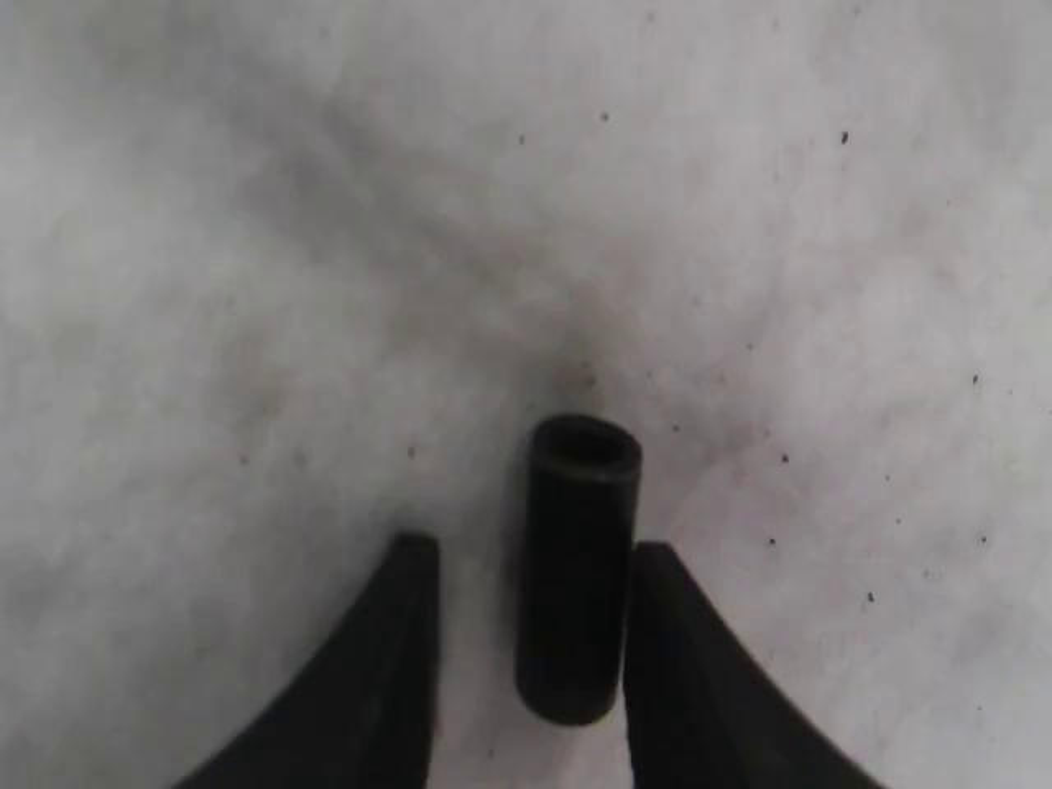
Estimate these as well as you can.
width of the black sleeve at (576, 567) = 1.6cm
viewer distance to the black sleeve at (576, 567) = 11.3cm
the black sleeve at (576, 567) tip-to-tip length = 4.7cm
